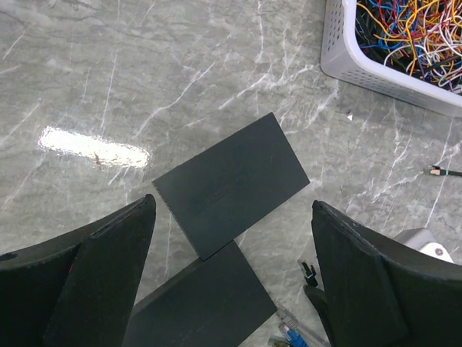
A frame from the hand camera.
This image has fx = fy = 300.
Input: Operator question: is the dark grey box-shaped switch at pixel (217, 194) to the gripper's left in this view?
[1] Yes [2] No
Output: 1
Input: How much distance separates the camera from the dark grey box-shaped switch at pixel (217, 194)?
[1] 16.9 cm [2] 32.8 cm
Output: 2
